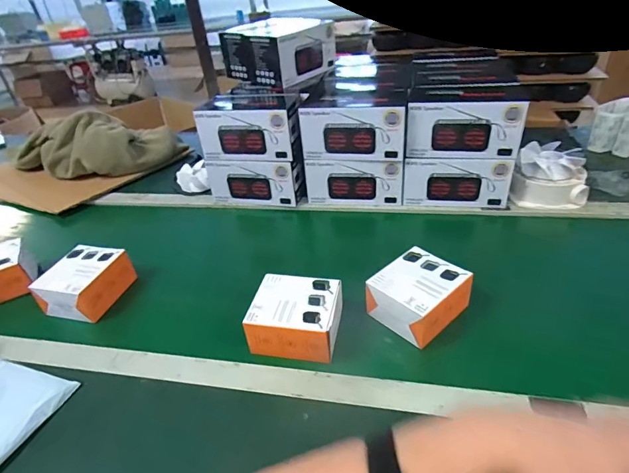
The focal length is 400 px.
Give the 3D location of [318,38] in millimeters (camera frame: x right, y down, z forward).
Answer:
(9, -433, 865)

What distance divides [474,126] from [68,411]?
28.49 inches

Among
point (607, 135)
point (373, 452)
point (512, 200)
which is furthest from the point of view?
point (607, 135)

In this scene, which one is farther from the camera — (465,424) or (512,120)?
(512,120)

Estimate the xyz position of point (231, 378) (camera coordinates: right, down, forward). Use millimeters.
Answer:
(-105, 180, 499)

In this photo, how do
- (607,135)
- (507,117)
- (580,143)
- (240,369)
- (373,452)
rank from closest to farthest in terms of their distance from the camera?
(373,452) → (240,369) → (507,117) → (607,135) → (580,143)

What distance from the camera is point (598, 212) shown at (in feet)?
2.337

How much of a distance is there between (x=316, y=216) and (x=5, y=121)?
208.5cm

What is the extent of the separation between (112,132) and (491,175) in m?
0.836

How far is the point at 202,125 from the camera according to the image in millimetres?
769

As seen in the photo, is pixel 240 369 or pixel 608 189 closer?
pixel 240 369

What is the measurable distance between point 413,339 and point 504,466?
25.2 centimetres

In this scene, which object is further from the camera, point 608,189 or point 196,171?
point 196,171

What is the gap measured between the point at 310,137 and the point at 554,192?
18.07 inches

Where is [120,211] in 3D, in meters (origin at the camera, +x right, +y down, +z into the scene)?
(-0.438, -0.056, 0.893)

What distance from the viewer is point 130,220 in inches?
34.88

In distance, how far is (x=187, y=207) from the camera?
2.901ft

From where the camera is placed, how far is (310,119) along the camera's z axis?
728mm

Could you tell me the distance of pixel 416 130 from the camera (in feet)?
2.303

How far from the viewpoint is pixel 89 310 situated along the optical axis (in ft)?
1.958

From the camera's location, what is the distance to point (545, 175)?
0.723 metres

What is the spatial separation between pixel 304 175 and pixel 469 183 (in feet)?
1.050

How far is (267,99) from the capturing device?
0.837 meters
